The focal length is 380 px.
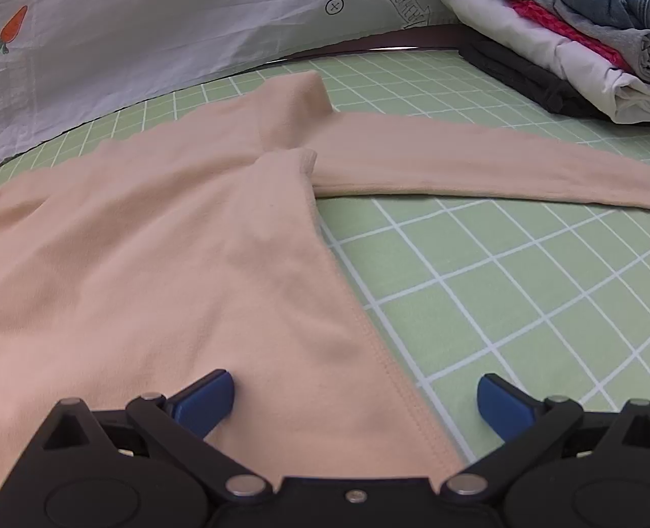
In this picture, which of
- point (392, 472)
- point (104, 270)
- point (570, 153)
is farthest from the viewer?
point (570, 153)

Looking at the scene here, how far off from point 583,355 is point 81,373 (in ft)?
0.811

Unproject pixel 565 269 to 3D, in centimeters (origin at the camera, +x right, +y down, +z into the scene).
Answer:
(14.3, 0.2, 19.2)

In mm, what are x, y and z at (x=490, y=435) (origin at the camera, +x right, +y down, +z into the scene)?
(66, 69, 131)

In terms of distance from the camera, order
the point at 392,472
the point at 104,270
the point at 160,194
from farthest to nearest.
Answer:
the point at 160,194
the point at 104,270
the point at 392,472

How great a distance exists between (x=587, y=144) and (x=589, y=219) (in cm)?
15.3

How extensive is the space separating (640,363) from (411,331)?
0.131 m

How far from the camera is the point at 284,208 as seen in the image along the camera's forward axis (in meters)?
0.192

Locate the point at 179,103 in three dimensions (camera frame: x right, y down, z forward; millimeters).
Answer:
(-177, -192, 399)

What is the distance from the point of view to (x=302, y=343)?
6.52 inches

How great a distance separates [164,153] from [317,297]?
21.5 cm

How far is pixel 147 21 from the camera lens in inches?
14.65

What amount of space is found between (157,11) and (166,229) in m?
0.358

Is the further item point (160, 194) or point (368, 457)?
point (160, 194)

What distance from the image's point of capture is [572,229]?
218mm

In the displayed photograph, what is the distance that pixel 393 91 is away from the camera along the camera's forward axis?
383 millimetres

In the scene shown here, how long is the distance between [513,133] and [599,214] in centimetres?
12.0

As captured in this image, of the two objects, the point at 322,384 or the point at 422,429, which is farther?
the point at 322,384

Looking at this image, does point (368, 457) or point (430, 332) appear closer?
point (368, 457)

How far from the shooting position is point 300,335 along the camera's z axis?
0.168m

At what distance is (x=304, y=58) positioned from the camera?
19.28 inches

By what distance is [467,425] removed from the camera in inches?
5.32

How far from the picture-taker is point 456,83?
0.412m
